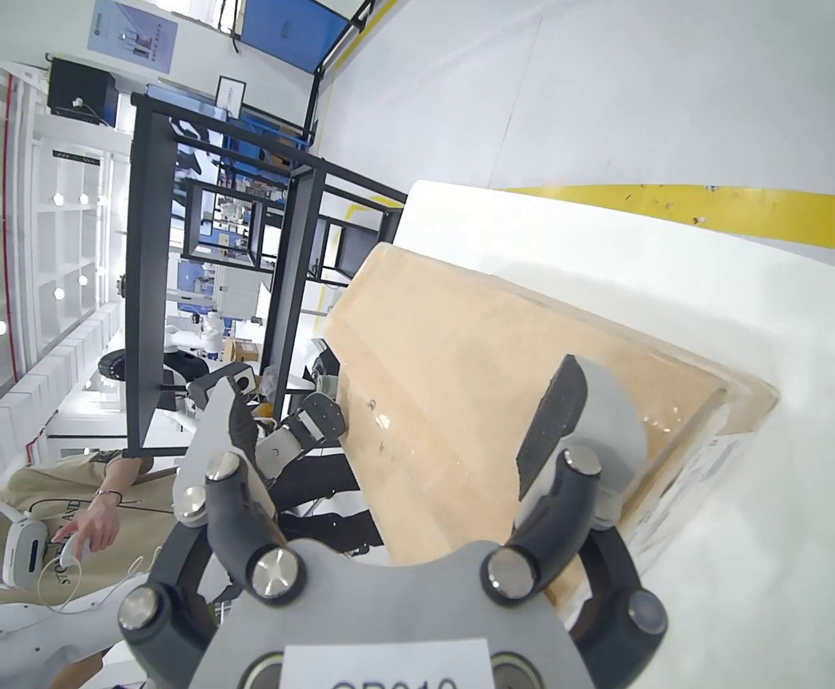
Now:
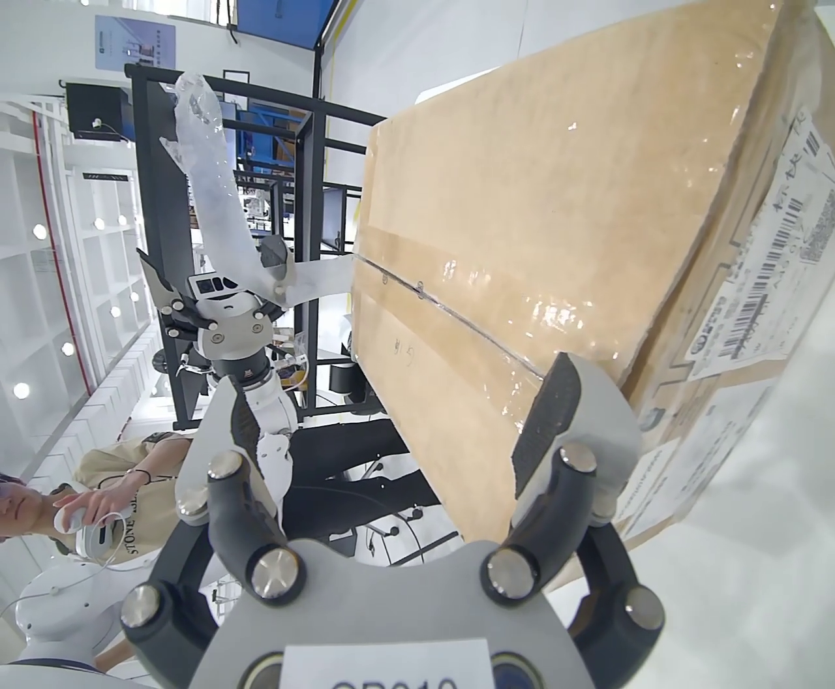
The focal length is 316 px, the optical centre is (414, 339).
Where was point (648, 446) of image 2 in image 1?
hidden
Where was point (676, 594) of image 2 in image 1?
hidden
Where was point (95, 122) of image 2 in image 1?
[76, 102]
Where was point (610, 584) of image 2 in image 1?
on the gripper
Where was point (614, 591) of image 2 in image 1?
on the gripper
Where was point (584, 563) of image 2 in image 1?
on the gripper
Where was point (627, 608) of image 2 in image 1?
on the gripper
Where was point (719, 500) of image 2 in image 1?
hidden
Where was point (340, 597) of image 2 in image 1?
on the gripper
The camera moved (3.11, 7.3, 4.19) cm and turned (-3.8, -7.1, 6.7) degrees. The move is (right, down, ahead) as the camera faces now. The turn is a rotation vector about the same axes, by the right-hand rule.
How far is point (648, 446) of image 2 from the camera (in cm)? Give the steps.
Match in image 1: hidden, so can't triangulate
Depth ≈ 11.6 cm
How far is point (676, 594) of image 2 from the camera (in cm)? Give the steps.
Match in image 1: hidden, so can't triangulate
Depth ≈ 21.3 cm
